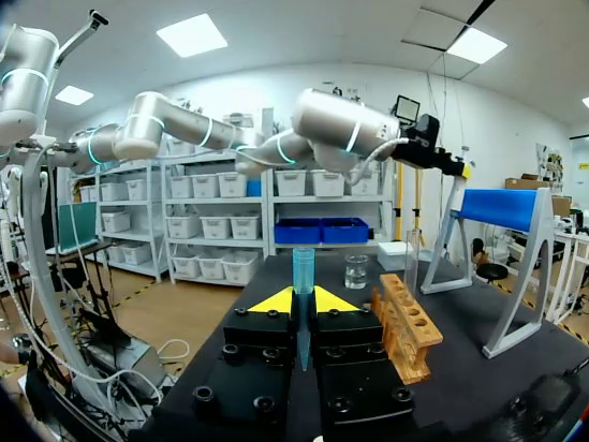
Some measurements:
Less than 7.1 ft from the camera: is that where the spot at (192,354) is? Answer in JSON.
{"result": true}
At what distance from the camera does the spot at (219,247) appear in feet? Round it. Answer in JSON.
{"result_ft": 8}
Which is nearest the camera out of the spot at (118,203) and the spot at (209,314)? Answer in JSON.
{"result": "spot at (209,314)"}
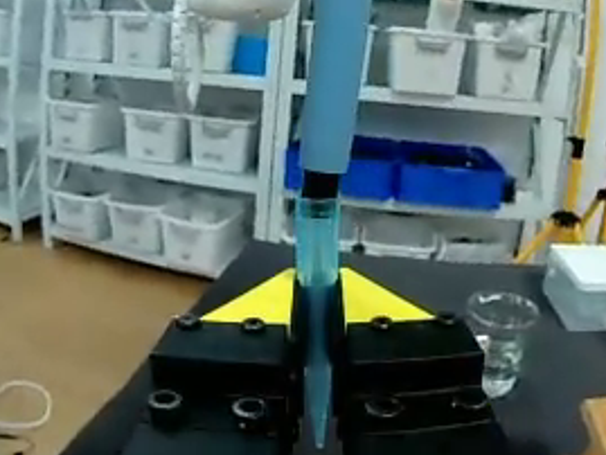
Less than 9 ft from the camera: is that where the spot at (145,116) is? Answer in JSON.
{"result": true}
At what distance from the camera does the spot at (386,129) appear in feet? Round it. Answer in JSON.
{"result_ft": 8}
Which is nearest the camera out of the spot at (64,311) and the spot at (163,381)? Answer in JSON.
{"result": "spot at (163,381)"}
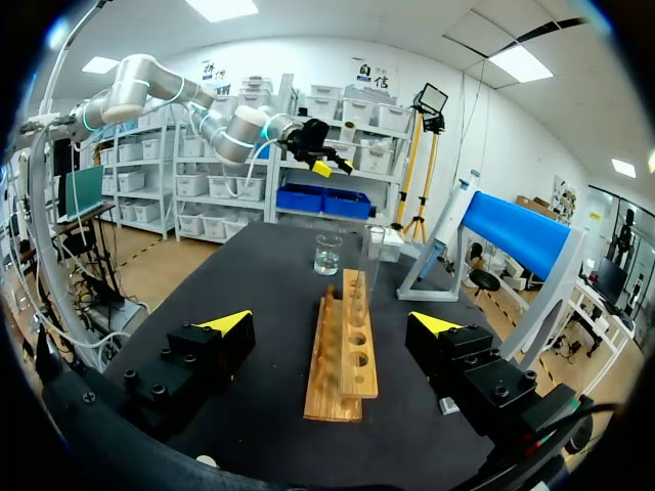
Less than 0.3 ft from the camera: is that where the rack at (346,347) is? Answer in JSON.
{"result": false}
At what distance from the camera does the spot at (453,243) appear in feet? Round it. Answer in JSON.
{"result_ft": 8}
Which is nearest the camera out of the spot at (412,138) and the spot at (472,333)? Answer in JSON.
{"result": "spot at (472,333)"}
